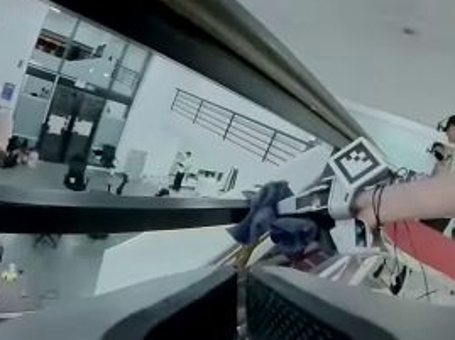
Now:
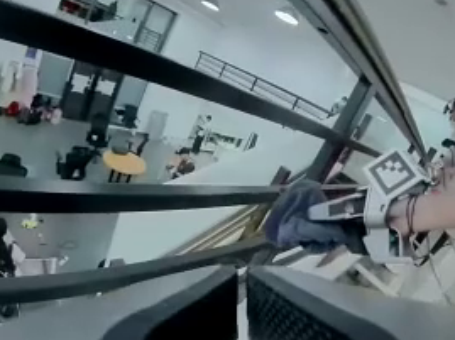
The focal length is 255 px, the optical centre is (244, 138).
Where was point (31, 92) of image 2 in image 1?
[7, 134]
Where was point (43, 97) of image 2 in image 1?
[19, 139]
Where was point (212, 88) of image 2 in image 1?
[186, 217]
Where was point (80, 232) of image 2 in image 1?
[61, 282]
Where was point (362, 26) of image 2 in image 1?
[335, 109]
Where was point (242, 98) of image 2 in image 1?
[217, 213]
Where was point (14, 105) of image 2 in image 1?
out of view
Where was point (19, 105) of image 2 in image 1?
out of view
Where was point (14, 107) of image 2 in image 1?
out of view
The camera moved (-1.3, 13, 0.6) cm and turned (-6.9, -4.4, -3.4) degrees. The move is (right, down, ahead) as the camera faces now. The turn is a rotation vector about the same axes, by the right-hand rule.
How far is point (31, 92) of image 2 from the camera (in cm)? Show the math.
In image 1: (7, 134)
Lens distortion: too large to triangulate
Depth ≈ 636.8 cm
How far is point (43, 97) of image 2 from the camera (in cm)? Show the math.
In image 1: (19, 139)
Lens distortion: too large to triangulate
Depth ≈ 694.2 cm
